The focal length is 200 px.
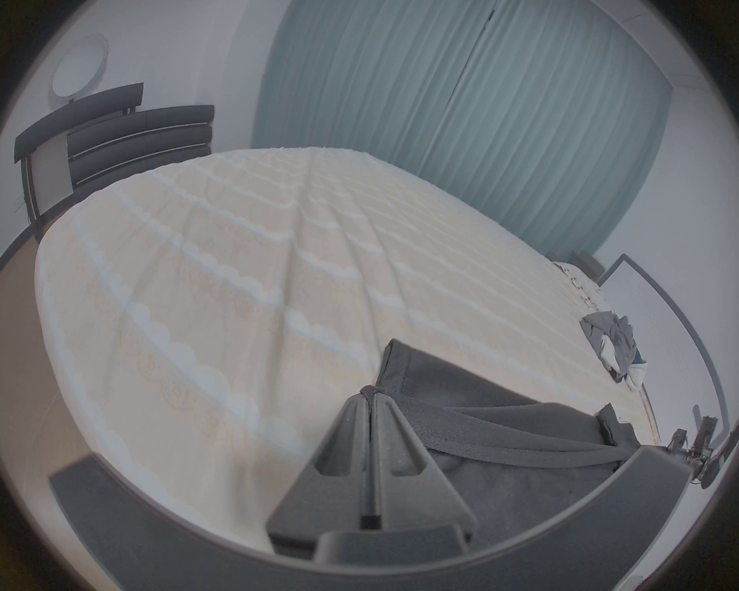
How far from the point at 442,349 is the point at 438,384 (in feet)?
0.175

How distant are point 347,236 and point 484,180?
4.946 feet

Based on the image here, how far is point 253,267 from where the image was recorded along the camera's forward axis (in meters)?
0.166

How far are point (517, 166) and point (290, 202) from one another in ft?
5.350

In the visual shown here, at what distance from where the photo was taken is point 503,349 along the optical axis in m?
0.217

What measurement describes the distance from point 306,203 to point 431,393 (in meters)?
0.296

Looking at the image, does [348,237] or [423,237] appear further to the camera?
[423,237]

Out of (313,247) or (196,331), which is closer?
(196,331)

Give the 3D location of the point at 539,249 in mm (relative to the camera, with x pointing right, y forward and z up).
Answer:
(1421, 1326, 384)

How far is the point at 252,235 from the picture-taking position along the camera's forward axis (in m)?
0.196

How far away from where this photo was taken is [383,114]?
3.795 ft

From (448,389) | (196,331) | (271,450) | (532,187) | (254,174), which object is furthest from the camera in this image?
(532,187)

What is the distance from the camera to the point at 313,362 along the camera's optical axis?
134 mm

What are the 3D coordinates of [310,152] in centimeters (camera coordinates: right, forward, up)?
(-19.8, 57.9, 48.7)

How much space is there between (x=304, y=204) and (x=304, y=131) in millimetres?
1733

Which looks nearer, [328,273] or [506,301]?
[328,273]

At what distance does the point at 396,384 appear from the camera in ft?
0.417

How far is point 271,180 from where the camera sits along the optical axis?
0.308m

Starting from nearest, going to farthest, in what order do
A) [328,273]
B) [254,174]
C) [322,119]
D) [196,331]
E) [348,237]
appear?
[196,331] → [328,273] → [348,237] → [254,174] → [322,119]

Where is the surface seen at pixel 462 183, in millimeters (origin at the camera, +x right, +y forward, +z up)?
(700, 1283, 832)

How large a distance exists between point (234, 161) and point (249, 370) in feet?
1.461

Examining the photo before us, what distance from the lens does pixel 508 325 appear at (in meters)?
0.261

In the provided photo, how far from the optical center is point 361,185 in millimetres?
473
